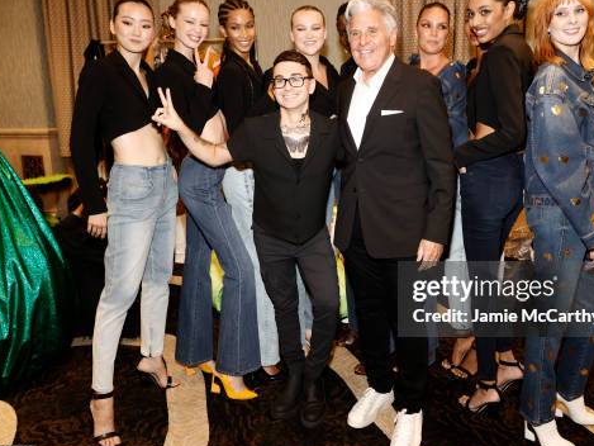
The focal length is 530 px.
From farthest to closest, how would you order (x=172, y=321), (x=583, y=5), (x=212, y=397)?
(x=172, y=321), (x=212, y=397), (x=583, y=5)

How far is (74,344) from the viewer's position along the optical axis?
326 cm

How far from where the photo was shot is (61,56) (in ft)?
17.9

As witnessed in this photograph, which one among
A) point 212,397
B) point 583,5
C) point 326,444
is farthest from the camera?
point 212,397

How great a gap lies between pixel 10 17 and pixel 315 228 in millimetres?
5068

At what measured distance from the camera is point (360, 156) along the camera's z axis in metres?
2.00

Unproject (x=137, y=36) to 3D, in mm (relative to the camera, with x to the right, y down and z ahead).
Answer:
(-646, -760, 2190)

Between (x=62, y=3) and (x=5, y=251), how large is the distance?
3.57m

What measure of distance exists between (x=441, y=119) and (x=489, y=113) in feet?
1.29

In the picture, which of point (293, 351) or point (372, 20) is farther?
point (293, 351)

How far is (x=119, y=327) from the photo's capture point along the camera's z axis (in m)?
2.30

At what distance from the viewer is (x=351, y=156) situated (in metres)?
2.05

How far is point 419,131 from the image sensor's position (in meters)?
1.91

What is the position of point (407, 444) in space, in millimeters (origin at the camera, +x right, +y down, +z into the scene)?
(442, 884, 2124)

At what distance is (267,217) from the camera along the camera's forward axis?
2.26 m

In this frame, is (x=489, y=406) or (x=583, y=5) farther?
(x=489, y=406)

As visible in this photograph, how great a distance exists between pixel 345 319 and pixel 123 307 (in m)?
1.50

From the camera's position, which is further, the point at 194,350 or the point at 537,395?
the point at 194,350

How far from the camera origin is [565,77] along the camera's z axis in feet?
5.98

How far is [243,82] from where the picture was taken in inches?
94.0

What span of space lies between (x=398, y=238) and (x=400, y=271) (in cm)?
15

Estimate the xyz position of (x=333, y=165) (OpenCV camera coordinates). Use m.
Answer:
(0.16, -0.24, 2.23)

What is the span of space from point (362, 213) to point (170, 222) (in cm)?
95
